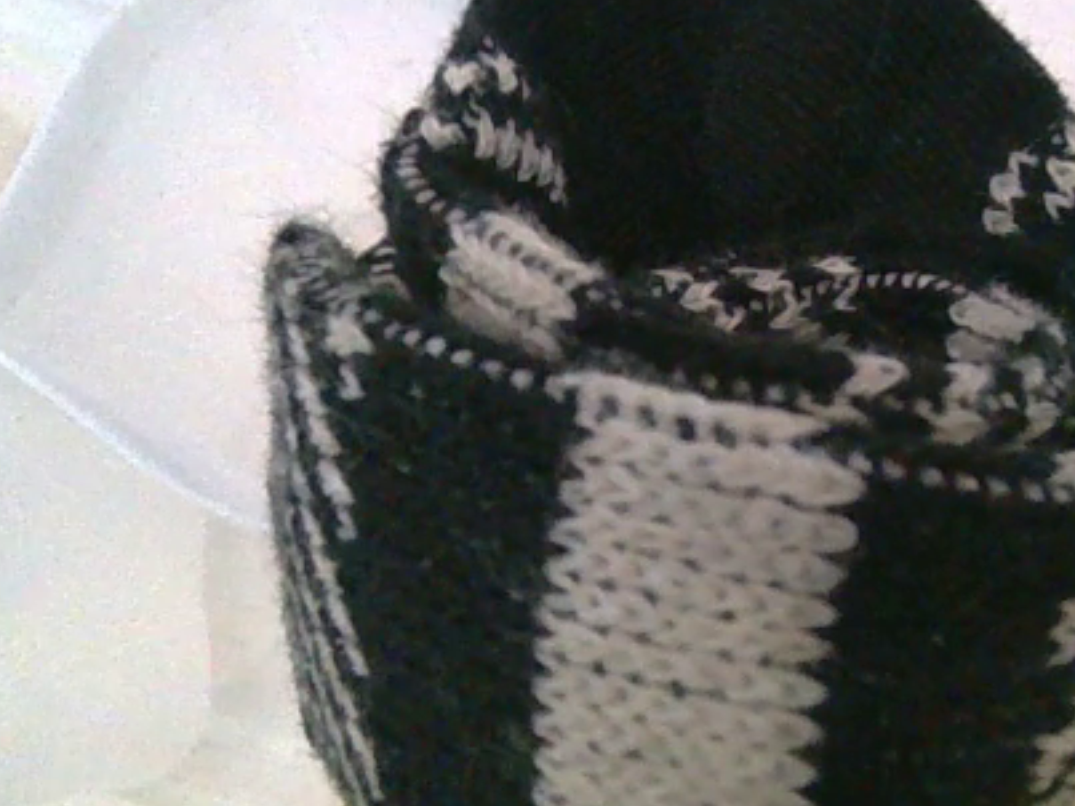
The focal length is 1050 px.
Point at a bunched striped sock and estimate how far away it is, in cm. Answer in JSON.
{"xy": [764, 668], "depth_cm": 4.5}
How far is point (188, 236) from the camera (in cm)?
22.0
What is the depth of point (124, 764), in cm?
19.3
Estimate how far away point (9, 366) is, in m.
0.21
